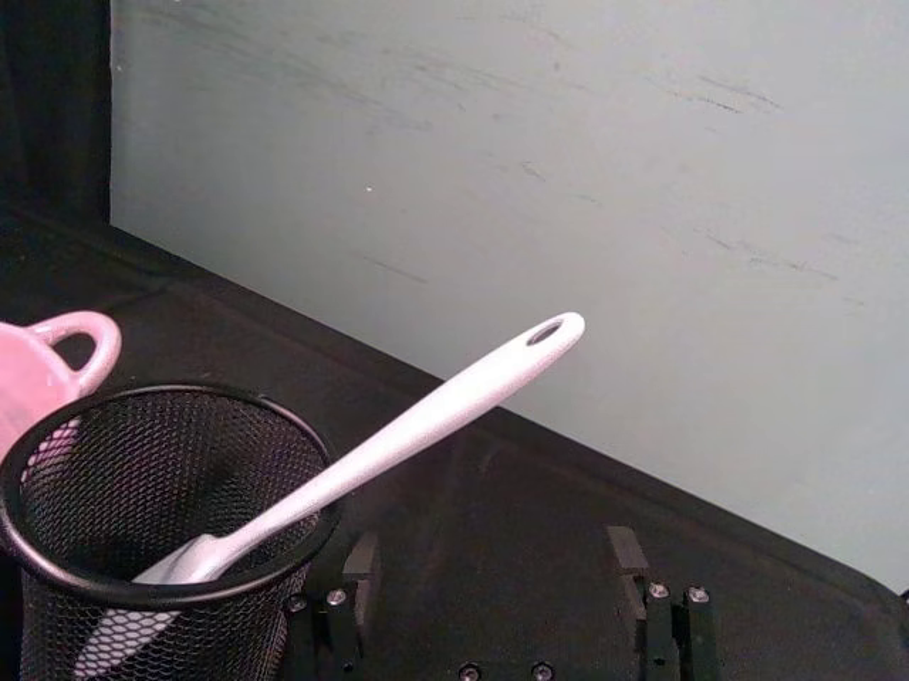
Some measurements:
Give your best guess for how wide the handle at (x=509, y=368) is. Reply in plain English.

For the handle at (x=509, y=368), the width is 11 mm.

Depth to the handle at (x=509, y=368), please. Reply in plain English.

In this image, the depth of the handle at (x=509, y=368) is roughly 143 mm.

